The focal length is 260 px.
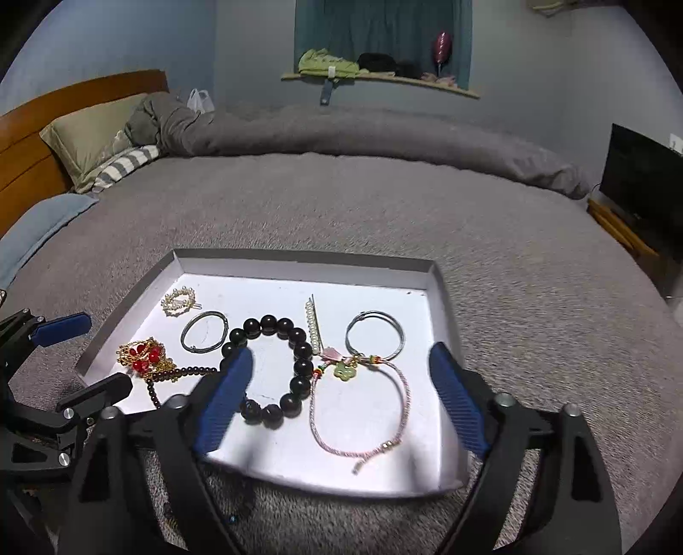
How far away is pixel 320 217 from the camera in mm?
384

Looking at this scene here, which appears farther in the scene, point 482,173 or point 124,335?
point 482,173

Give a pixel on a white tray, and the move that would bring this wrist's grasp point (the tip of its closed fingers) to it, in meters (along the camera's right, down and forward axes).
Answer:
[307, 261], offset (-0.030, -0.054, 0.123)

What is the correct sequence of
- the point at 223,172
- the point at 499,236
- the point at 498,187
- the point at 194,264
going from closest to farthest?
the point at 194,264
the point at 499,236
the point at 498,187
the point at 223,172

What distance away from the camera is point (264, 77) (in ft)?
5.435

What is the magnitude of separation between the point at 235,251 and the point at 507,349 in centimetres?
28.0

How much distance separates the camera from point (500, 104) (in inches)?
59.49

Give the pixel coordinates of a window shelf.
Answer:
[407,80]

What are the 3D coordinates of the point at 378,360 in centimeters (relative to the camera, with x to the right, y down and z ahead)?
(3.0, 6.0, 18.8)

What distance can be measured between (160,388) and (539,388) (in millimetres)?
312

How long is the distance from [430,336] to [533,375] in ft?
0.341

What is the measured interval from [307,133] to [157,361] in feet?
2.281

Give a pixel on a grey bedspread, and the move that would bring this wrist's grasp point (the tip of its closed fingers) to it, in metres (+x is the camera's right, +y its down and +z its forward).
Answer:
(384, 205), offset (0.076, -0.160, 0.291)

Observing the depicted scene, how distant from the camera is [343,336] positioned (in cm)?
21.3

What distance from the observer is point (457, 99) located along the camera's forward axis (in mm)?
1593

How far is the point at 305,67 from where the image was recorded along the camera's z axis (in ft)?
5.150

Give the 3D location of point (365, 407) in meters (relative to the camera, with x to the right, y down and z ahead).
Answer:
(0.018, 0.087, 0.164)

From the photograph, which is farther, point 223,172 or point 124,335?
point 223,172

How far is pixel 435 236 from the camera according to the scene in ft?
1.140

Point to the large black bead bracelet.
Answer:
[269,369]

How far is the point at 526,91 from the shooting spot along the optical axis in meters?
1.350
